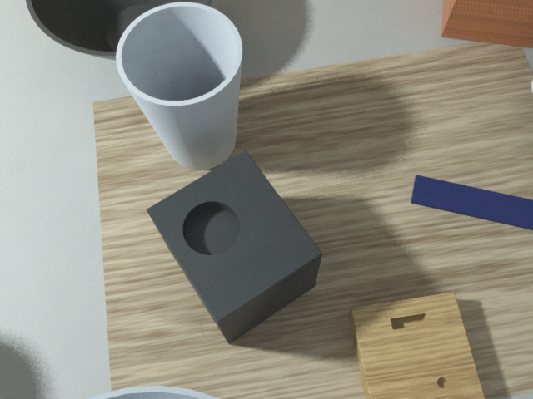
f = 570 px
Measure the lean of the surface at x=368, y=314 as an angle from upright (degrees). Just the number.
90

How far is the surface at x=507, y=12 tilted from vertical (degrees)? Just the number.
0

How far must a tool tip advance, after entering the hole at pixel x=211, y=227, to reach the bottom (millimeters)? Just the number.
10

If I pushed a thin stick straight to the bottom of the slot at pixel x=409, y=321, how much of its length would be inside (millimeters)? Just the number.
8

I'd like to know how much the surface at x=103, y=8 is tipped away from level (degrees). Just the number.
56

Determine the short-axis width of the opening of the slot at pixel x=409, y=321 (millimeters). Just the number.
7

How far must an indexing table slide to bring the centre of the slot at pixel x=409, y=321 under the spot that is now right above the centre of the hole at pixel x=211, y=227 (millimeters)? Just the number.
121

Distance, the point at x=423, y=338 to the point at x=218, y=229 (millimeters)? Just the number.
137

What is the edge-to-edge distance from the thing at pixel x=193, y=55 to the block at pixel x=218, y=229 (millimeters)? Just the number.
27

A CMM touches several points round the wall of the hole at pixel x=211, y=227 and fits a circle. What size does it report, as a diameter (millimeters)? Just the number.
31

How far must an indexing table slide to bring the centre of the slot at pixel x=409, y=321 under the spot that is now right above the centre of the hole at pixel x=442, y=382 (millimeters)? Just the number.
38

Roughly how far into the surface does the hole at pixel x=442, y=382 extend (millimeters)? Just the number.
4

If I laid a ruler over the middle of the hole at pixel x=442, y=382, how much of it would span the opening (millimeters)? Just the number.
6

